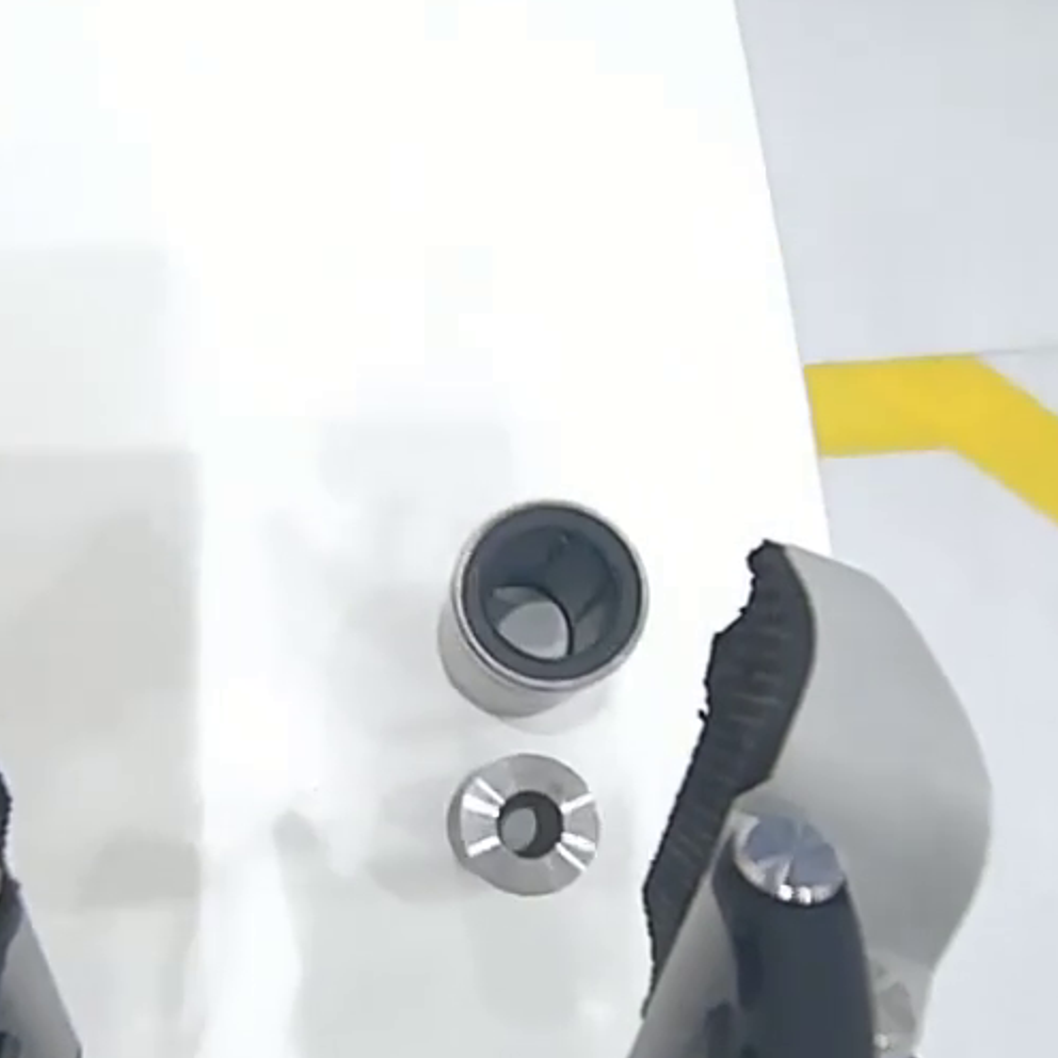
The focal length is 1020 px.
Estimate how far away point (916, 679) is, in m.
0.094
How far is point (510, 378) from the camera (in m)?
0.354
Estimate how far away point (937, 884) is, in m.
0.086
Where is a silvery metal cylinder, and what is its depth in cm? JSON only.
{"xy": [542, 611], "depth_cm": 33.8}
